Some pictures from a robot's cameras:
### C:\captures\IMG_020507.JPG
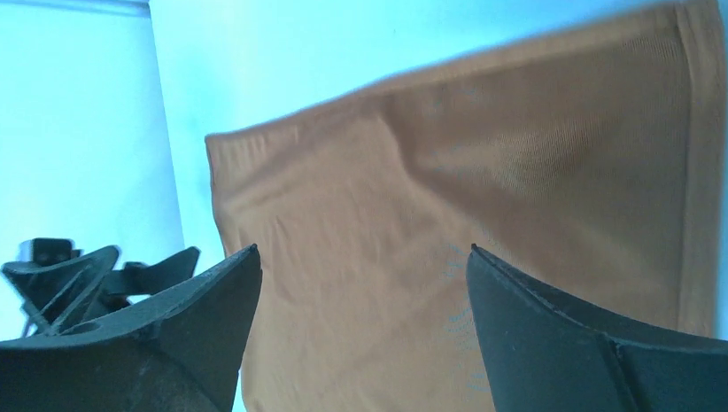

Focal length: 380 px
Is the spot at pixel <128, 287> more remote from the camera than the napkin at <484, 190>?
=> Yes
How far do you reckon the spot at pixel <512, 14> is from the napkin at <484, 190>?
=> 7.2 cm
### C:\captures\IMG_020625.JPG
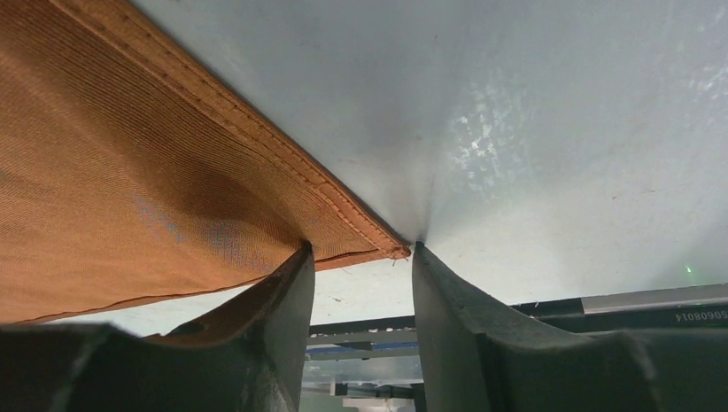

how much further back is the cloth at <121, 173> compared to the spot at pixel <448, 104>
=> 2.1 cm
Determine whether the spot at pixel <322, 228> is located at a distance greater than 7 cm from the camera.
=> Yes
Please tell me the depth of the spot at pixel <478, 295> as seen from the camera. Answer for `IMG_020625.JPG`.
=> 9.6 cm
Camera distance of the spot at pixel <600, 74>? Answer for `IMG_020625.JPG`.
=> 7.2 cm
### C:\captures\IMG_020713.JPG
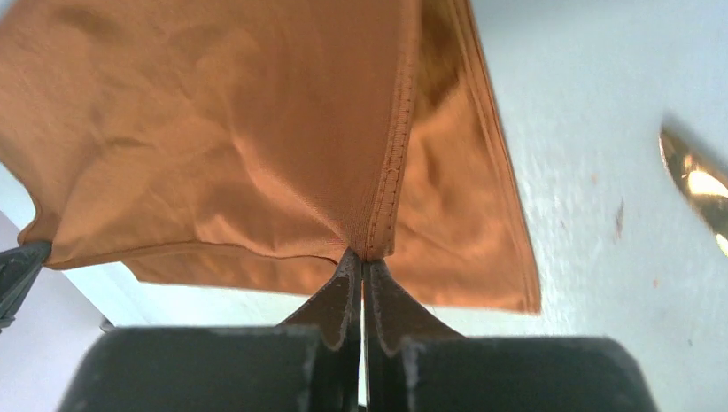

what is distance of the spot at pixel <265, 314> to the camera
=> 39.5 cm
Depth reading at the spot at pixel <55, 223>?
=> 40.1 cm
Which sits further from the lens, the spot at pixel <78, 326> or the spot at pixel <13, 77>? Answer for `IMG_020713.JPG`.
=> The spot at pixel <78, 326>
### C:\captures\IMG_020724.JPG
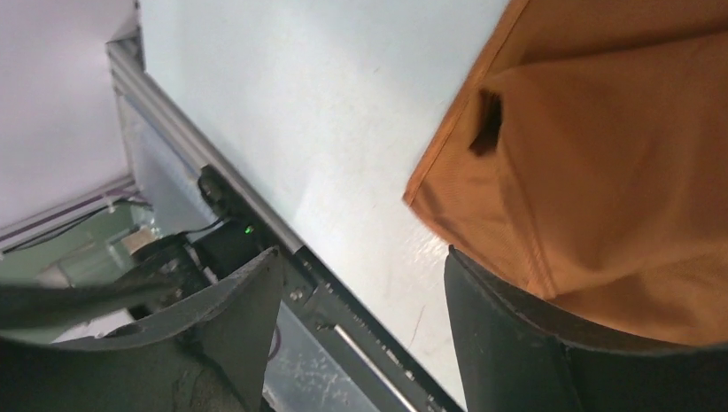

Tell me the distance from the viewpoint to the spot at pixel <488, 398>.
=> 9.4 cm
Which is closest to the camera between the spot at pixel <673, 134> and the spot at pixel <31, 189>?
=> The spot at pixel <673, 134>
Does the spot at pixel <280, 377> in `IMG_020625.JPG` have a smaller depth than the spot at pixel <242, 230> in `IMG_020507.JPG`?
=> Yes
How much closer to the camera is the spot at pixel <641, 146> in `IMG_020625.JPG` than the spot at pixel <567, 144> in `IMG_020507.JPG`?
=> 4.9 cm
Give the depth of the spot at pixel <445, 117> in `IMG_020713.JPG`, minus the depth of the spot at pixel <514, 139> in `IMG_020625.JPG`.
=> 8.8 cm
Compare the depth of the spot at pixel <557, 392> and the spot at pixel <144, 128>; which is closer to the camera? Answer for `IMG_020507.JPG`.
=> The spot at pixel <557, 392>
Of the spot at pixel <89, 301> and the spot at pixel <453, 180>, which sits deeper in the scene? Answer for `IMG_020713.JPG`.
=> The spot at pixel <89, 301>
